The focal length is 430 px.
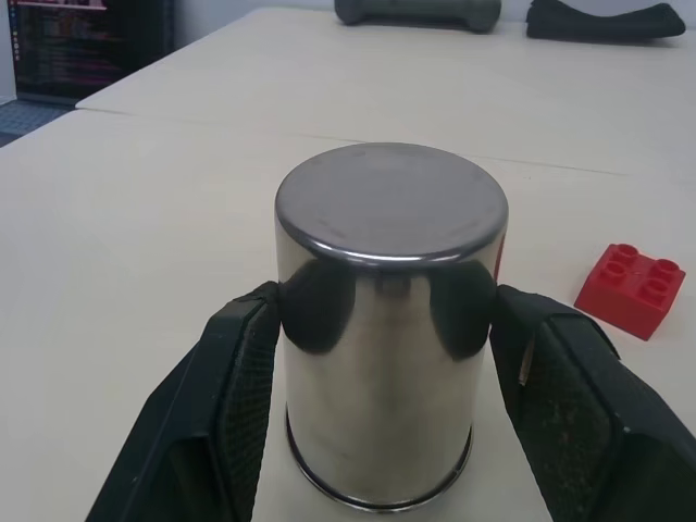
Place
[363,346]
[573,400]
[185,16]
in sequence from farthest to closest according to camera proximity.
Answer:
[185,16]
[363,346]
[573,400]

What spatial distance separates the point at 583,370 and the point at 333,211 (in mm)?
53

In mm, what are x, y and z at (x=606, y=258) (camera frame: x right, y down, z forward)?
(108, -2, 178)

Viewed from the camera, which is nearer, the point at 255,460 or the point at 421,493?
the point at 255,460

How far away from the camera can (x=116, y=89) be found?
389mm

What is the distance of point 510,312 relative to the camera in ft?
0.29

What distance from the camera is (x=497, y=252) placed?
0.09 metres

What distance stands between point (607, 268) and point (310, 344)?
0.14m

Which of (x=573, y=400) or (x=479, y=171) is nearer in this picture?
(x=573, y=400)

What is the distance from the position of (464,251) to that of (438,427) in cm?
4.8

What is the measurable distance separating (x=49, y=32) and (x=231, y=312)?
1.00 meters

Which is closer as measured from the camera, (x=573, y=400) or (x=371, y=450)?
(x=573, y=400)

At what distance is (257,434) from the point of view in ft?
0.26

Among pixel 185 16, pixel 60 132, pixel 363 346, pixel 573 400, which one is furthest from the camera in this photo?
pixel 185 16

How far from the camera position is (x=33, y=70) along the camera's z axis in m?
0.83

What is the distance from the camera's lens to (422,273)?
7.7cm

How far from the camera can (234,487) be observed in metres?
0.06

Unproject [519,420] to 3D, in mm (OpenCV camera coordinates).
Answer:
(33, 31, 83)

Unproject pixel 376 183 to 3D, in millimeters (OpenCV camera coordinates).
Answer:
(7, -18, 99)

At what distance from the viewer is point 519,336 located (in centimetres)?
8.3

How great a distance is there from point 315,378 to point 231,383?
36mm

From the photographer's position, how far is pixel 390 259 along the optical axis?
0.08m
